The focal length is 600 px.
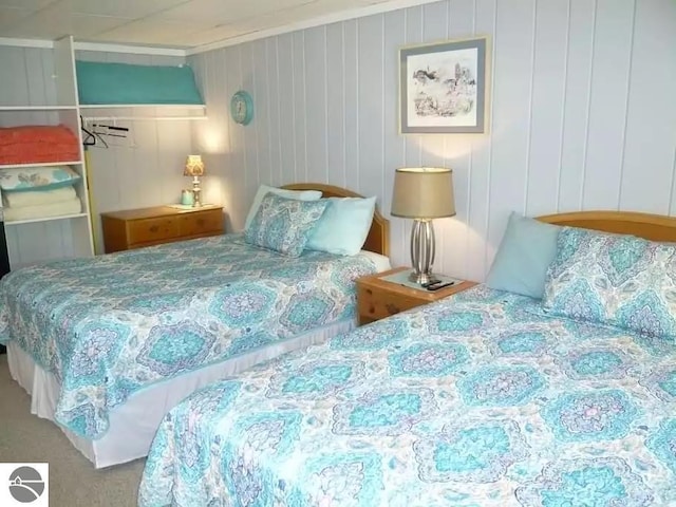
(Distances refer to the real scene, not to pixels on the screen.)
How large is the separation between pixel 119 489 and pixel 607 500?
73.3 inches

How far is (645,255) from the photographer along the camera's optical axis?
7.22 feet

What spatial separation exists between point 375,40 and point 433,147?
0.72 m

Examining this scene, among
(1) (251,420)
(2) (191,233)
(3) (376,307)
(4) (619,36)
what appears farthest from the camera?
(2) (191,233)

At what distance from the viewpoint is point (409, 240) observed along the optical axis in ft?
11.4

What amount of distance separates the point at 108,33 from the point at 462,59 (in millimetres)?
2365

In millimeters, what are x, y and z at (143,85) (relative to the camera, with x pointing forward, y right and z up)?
(4496, -1459, 1261)

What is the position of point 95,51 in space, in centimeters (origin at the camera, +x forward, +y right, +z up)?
(438, -177, 147)

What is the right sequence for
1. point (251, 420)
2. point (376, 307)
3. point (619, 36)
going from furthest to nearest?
point (376, 307)
point (619, 36)
point (251, 420)

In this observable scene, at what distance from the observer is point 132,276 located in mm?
3072

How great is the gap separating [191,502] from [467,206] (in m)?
2.04

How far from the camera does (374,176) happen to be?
3566mm

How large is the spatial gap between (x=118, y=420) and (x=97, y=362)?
0.97ft

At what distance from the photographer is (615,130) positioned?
253 centimetres

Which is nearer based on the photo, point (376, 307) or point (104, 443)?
point (104, 443)

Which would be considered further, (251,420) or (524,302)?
(524,302)

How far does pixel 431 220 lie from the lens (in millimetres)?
3092

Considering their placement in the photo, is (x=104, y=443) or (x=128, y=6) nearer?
(x=104, y=443)

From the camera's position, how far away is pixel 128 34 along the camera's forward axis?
13.1 feet

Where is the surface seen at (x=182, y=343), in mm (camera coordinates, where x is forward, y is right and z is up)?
(2594, -673, -390)

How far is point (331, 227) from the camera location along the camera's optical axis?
348 cm

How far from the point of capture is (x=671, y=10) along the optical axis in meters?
2.29

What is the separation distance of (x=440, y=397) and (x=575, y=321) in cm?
87
